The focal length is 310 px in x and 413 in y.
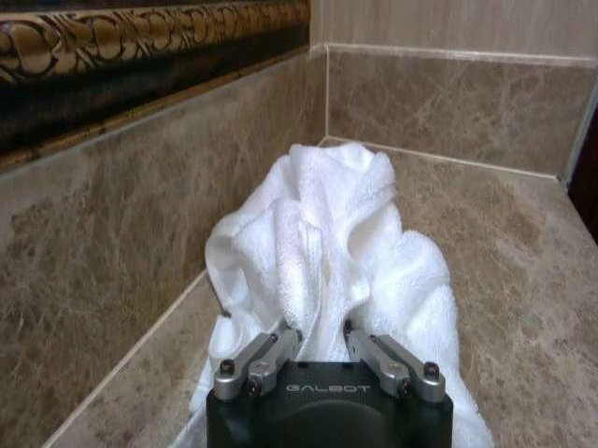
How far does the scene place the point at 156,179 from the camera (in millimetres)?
228

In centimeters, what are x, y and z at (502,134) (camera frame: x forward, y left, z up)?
(44.6, -29.5, 10.4)

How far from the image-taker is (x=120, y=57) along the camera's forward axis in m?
0.181

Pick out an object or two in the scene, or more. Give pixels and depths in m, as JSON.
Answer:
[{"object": "towel", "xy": [327, 233], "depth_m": 0.204}]

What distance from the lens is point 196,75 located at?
0.820ft

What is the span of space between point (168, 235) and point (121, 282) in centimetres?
4.5

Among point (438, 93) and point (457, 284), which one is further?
point (438, 93)

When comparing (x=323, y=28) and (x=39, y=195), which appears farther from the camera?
(x=323, y=28)

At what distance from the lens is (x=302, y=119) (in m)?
0.448

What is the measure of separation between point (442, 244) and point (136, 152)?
29.9 centimetres

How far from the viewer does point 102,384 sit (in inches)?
8.18

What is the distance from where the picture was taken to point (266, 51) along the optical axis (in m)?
0.341

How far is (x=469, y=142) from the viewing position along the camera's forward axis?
46.6cm

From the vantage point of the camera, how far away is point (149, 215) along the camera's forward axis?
8.92 inches

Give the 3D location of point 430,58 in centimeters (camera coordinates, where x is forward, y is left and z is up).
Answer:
(45.1, -19.1, 19.0)

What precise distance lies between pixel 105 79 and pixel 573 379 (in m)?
0.347

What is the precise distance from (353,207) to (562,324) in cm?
19.7

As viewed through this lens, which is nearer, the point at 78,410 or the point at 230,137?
the point at 78,410
